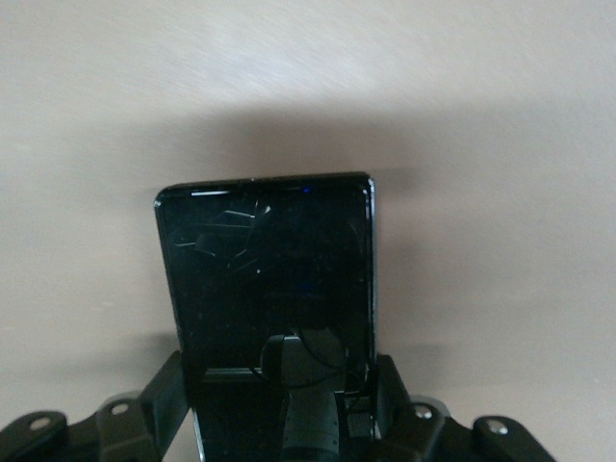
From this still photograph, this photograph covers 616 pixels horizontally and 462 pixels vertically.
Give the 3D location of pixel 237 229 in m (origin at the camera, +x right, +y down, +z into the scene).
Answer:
(-0.023, -0.001, 0.119)

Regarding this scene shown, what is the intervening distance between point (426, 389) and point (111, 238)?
140 millimetres

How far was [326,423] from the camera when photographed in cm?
13.5

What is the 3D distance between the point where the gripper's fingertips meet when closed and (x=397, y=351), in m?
0.049

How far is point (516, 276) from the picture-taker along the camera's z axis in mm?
140

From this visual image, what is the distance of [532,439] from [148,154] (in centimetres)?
14.4

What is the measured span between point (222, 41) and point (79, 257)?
3.74 inches

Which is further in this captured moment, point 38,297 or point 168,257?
point 38,297

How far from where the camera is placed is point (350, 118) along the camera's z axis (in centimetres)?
12.5

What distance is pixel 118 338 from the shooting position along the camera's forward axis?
150 millimetres

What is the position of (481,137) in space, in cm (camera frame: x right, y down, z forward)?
(5.8, -3.2, 12.6)

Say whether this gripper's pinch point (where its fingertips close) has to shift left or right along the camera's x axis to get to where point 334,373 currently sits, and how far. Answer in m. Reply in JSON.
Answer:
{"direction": "right", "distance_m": 0.019}

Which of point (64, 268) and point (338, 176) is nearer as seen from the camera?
point (338, 176)

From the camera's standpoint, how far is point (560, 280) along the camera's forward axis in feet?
0.460

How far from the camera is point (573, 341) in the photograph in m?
0.148

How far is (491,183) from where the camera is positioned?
0.427 ft

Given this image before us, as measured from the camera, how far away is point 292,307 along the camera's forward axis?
125 millimetres

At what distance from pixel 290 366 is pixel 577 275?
0.370 ft

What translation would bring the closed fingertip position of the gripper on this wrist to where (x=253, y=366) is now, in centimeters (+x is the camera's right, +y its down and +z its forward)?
(-0.9, -1.2, -3.2)

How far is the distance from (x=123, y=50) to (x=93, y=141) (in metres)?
0.032

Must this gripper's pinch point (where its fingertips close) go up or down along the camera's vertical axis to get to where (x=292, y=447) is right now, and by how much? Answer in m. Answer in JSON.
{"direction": "down", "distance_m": 0.020}

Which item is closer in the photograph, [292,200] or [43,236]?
[292,200]

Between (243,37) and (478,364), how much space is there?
0.151 m

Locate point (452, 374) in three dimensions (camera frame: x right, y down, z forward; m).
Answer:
(0.059, 0.059, 0.153)

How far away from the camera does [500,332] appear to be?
5.79 inches
